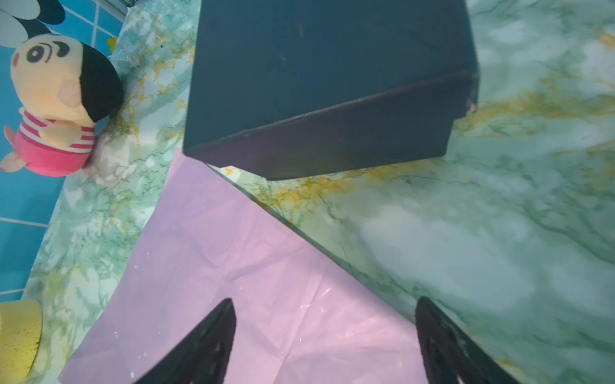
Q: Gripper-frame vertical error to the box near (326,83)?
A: up 8.4 cm
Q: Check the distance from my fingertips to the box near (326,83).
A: 9.0 cm
